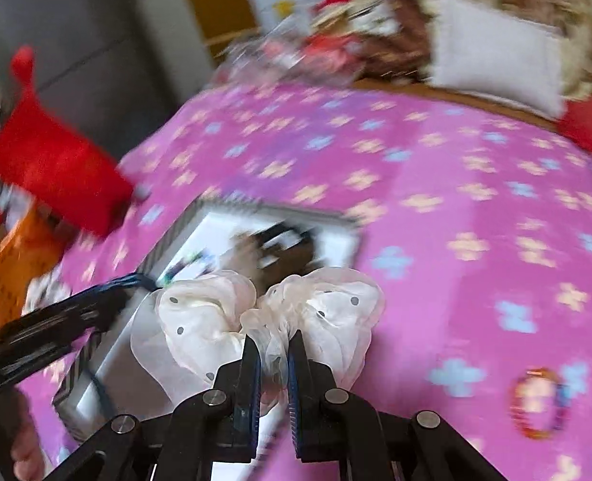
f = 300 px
**distance from camera to the point at x=432, y=93 (inches)?**
Roughly 26.4 inches from the viewpoint.

**Depth reading at the point at x=48, y=192 (inches)?**
12.6 inches.

**Can you tell how far the point at x=202, y=170 is from the camera (inches)?**
Estimated at 20.1 inches.

**In three-dimensional space, how far apart are the point at x=48, y=192 and the point at x=302, y=191 (inches)?**
Looks like 15.0 inches.

**Compare the point at x=314, y=443 with the point at x=302, y=191: which one is closer to the camera?**
The point at x=314, y=443.

**distance camera the point at x=270, y=166
Answer in inches.**
The depth is 18.4 inches.

**How far are the point at x=270, y=166 and the point at x=314, y=443 from each other (inches)?**
That's roughly 17.4 inches.

